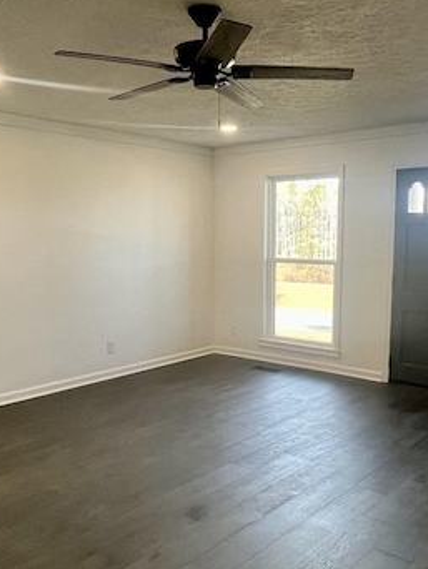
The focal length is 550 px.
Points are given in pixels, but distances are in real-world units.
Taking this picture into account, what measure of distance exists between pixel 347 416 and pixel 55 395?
2.65 m

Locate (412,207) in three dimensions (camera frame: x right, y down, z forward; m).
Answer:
(1.91, -0.71, 5.26)

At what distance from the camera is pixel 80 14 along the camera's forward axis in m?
2.74

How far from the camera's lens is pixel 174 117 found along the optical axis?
16.1 feet

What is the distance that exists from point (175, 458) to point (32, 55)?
2583 millimetres

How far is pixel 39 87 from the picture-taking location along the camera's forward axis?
401 centimetres

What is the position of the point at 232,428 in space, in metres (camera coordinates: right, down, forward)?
(0.15, 1.12, 4.18)

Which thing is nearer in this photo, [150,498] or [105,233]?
[150,498]

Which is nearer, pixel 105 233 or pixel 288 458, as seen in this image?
pixel 288 458

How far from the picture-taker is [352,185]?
5.62 metres

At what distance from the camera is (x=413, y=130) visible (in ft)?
17.0

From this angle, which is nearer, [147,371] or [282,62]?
[282,62]

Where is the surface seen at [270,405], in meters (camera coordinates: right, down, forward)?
(0.51, 1.07, 4.75)

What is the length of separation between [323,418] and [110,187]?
3.06 m

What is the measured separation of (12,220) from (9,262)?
0.36 metres

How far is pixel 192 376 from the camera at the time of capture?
5729 mm

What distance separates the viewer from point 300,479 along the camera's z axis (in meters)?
3.24

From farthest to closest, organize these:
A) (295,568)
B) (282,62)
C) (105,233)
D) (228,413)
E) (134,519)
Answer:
(105,233)
(228,413)
(282,62)
(134,519)
(295,568)

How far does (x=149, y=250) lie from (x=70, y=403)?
1926mm

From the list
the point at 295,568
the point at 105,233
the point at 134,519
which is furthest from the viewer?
the point at 105,233

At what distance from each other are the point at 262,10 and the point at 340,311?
365cm

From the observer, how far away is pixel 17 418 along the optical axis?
176 inches

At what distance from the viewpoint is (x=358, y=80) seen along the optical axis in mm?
3767
